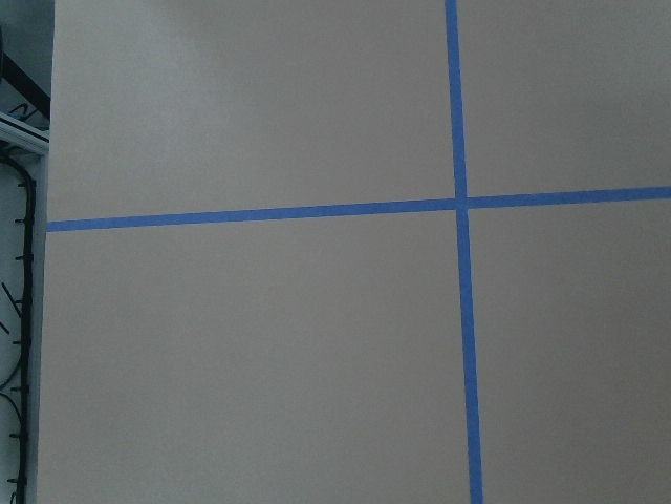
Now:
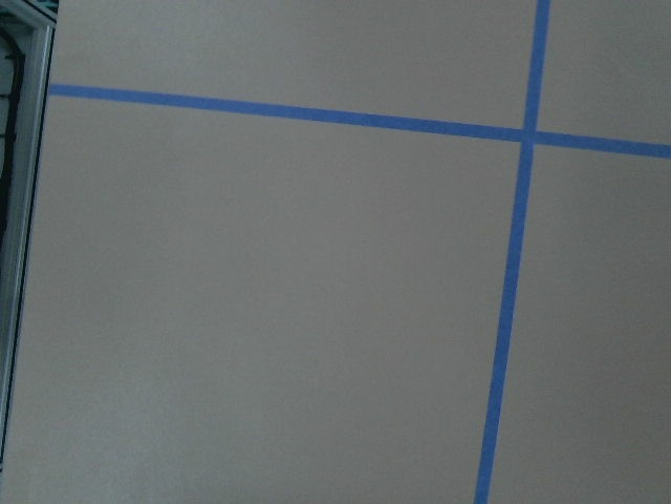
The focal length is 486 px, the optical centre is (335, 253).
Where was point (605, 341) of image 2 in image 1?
[528, 395]
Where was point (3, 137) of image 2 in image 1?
out of view
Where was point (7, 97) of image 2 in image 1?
out of view
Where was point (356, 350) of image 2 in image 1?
[307, 468]
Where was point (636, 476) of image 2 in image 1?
out of view
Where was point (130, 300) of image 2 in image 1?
[96, 479]
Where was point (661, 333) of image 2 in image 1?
[575, 372]
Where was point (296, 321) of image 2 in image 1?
[245, 457]
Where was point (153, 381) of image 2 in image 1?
out of view
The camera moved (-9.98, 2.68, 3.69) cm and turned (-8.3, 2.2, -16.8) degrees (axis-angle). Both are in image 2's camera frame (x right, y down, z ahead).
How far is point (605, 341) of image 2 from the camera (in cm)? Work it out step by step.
In image 1: (528, 395)
Lens distortion: small
With the camera's turn undone = (528, 395) rotated by (8.3, -2.2, 16.8) degrees = (464, 365)
Disparity in x = 464 − 605 = -141 px
Pixels from centre = 464 − 335 = 129 px
Depth = (focal length × move right − pixels from centre × move ahead) / disparity = (486 × (-9.98) − 129 × 3.69) / (-141) = (-4850.28 − 476.01) / (-141) = -5326.29 / (-141) = 37.8 cm
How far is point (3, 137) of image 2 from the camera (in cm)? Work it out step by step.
In image 1: out of view, so can't triangulate
Depth by eye ≈ 43.0 cm
